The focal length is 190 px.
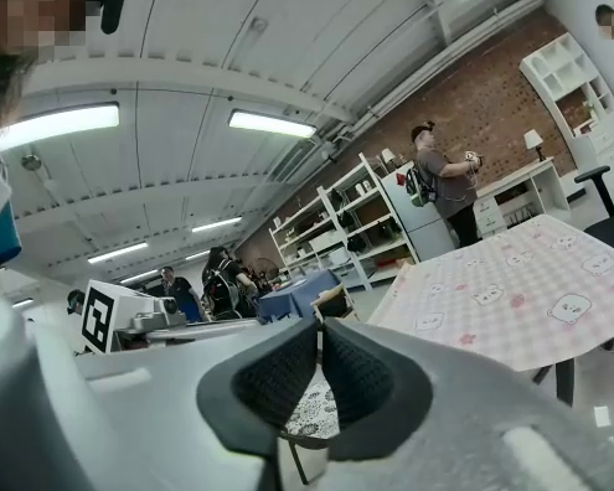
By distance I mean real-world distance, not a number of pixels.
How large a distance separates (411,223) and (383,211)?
0.80 meters

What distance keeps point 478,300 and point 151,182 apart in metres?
3.43

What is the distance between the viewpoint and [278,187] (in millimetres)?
4374

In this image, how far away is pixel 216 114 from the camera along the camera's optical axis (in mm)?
1727

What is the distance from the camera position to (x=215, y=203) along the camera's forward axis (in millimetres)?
3875

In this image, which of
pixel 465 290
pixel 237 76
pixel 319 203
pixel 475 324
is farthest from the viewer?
pixel 319 203

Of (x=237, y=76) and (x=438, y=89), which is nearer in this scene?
(x=237, y=76)

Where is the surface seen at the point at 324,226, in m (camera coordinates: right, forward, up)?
(0.335, 3.582, 0.371)

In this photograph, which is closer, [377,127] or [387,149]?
[387,149]

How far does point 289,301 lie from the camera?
1.74 metres

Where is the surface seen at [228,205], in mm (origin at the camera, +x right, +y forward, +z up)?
(-1873, 4252, 938)

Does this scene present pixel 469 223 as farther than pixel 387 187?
No

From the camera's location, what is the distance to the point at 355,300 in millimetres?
2990

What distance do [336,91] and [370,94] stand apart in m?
0.72

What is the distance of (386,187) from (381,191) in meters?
0.09

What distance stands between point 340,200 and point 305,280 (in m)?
1.56

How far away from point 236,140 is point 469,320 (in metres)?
2.90

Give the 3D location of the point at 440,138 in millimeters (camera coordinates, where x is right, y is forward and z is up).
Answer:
(1942, 2077, 1540)

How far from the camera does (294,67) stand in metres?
1.50

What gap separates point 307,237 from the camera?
397.6 centimetres

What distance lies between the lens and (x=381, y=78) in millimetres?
2017

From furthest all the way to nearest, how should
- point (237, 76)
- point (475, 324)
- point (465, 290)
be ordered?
1. point (237, 76)
2. point (465, 290)
3. point (475, 324)

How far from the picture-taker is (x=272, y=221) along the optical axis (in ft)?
16.62
